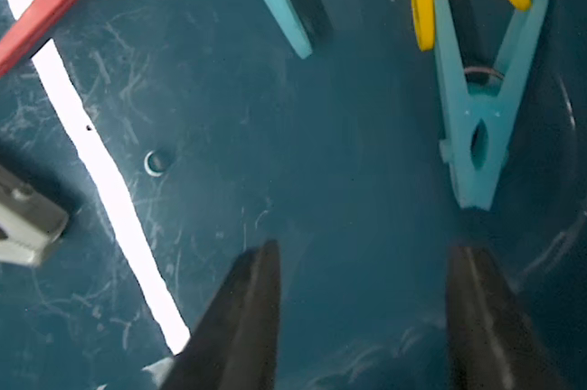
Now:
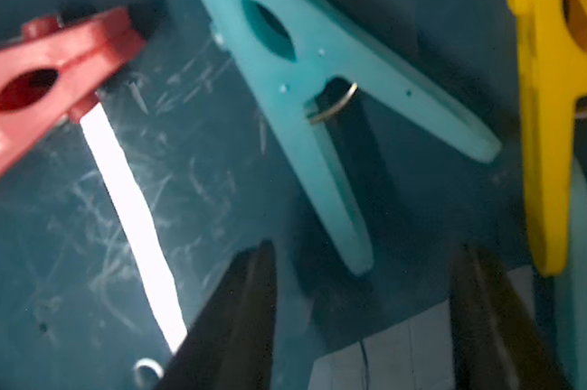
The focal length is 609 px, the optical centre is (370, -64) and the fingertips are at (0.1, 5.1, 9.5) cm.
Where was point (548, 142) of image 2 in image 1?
out of view
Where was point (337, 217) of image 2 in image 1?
[287, 20]
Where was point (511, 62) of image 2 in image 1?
out of view
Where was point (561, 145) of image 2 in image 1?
out of view
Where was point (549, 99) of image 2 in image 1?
out of view
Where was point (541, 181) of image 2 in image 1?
out of view
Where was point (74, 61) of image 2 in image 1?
out of view
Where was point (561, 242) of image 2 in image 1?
[430, 23]
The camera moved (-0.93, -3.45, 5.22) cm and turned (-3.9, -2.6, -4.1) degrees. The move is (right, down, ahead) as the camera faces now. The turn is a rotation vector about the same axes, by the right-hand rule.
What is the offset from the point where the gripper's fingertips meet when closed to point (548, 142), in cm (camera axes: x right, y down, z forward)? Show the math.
In image 1: out of view, so can't triangulate
Depth ≈ 9.8 cm
Right of the camera ≈ 2.9 cm
Down from the camera ≈ 3.1 cm
Offset = (right, down, depth) − fingertips = (2.9, 3.1, 9.8) − (0.1, 5.1, 9.5) = (2.8, -2.0, 0.3) cm
Between the fingers? maybe
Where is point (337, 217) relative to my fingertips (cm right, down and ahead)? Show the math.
In image 1: (287, 20)
Lens distortion: small
Without the rotation = (287, 20) rotated by (3.9, 2.6, 4.1) degrees = (311, -27)
Disparity in y = -27 − 217 = -244 px
Pixels from centre = -27 − (-64) = 37 px
Depth = (focal length × move down − pixels from centre × move ahead) ÷ disparity = (609 × (-3.45) − 37 × 5.22) ÷ (-244) = (-2101.05 − 193.14) ÷ (-244) = -2294.19 ÷ (-244) = 9.4 cm
Right of the camera ≈ -0.5 cm
Down from the camera ≈ 4.1 cm
Offset = (right, down, depth) − fingertips = (-0.5, 4.1, 9.4) − (0.1, 5.1, 9.5) = (-0.6, -1.0, -0.1) cm
Between the fingers? yes
